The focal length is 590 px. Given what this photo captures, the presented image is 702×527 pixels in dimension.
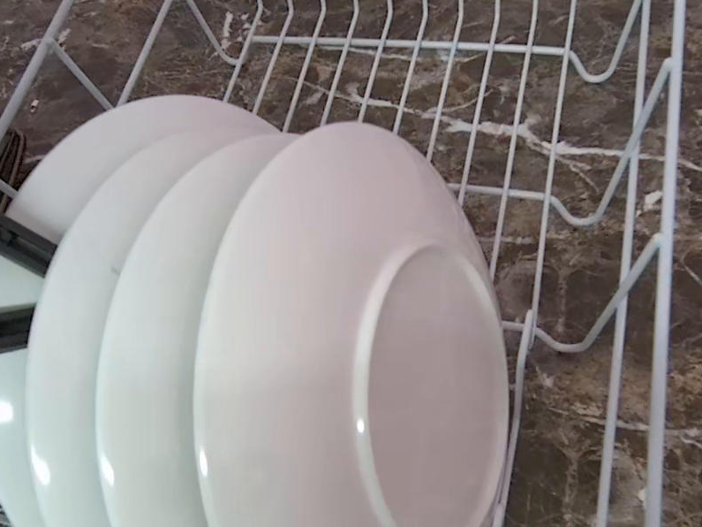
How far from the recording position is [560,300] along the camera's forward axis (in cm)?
34.0

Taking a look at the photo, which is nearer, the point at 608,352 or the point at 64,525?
the point at 64,525

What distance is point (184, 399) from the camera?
0.165 meters

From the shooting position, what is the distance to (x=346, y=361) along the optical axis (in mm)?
177

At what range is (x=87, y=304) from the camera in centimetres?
17.6

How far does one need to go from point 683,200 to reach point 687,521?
182 mm

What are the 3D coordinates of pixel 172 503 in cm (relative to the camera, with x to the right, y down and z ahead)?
(-4.9, 6.3, 16.1)

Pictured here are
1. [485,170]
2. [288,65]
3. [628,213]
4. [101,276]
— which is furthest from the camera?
[288,65]

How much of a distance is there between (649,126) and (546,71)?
0.270 feet

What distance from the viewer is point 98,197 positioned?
0.637ft

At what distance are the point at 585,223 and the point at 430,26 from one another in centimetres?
20.1

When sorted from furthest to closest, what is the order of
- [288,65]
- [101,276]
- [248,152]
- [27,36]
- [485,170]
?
[27,36] → [288,65] → [485,170] → [248,152] → [101,276]

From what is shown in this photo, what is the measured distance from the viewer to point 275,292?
17.3 cm

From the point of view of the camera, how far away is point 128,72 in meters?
0.524

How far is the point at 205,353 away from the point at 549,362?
0.731 ft

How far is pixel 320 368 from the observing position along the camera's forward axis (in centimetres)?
17.3

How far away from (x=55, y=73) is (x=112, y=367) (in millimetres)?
446

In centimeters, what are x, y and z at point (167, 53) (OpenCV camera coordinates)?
(-14.4, -15.2, 52.5)

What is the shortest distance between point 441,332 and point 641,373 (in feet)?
0.526

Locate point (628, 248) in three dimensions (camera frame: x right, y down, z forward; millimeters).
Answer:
(164, -7, 341)

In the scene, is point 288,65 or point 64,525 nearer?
point 64,525

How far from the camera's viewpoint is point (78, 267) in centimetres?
18.0

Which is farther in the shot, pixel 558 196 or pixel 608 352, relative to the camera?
pixel 558 196
